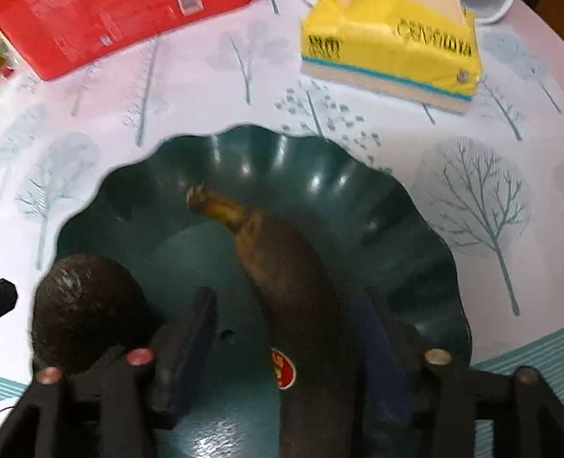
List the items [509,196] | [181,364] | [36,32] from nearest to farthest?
[181,364]
[509,196]
[36,32]

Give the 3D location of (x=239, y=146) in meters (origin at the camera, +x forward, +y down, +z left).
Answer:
(0.186, -0.049, 0.025)

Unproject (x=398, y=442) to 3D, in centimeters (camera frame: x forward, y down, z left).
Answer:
(11.6, 9.7, -5.2)

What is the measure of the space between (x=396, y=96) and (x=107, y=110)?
248mm

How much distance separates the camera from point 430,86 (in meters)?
0.20

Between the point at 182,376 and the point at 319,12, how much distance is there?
0.24 m

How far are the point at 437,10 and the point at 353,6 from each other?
66 mm

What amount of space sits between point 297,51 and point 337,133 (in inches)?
3.99

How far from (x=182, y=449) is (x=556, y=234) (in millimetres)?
270

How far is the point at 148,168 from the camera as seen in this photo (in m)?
0.19

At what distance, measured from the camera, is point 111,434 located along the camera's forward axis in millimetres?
50

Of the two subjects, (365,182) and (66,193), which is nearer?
(365,182)

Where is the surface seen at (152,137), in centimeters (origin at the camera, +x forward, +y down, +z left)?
(22.7, -6.9, 9.9)

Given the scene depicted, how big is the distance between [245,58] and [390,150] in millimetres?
152

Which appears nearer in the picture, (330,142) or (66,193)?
(330,142)

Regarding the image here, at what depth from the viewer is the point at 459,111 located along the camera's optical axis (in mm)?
208

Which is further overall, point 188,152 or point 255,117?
point 255,117

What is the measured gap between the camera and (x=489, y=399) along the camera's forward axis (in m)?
0.06

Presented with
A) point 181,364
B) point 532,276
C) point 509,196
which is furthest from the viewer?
point 509,196

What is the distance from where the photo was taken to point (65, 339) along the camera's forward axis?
0.12 m

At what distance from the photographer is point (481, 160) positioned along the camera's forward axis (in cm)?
19.4

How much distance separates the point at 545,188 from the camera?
18.1 centimetres

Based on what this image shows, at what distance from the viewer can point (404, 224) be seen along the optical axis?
159mm
